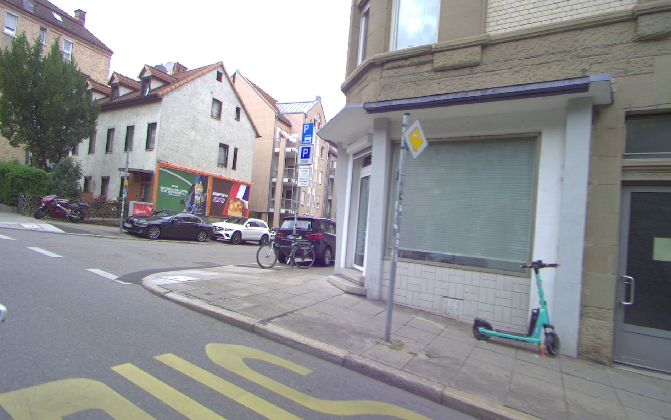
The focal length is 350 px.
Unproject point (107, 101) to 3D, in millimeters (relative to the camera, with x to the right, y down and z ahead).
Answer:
(-15500, -7093, 23957)

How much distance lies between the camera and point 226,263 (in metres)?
11.2

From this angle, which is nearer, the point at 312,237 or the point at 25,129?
the point at 312,237

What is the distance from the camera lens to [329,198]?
4487cm

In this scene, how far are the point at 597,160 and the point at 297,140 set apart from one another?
91.3ft

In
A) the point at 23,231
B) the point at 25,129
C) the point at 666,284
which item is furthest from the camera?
the point at 25,129

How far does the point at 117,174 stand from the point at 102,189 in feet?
6.10

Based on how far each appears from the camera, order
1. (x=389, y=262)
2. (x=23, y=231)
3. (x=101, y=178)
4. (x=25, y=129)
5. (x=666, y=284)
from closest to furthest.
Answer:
(x=666, y=284), (x=389, y=262), (x=23, y=231), (x=25, y=129), (x=101, y=178)

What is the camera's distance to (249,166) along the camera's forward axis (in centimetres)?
2672

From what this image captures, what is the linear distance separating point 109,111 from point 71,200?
366 inches

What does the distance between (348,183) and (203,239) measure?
1265 centimetres

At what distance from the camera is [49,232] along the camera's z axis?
42.5 feet

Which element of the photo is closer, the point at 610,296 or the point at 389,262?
the point at 610,296

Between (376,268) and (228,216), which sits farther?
(228,216)

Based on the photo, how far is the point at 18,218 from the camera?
565 inches

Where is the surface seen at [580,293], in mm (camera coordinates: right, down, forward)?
(3434, 1127, 4883)

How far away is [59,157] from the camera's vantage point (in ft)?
64.4

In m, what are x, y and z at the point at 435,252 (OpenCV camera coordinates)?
(1.76, 0.72, 6.17)

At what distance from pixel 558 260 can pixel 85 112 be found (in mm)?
22942

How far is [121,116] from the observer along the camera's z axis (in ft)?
74.0

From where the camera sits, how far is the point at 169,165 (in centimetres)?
2094

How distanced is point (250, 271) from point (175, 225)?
9616 mm

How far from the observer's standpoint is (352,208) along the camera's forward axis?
817cm
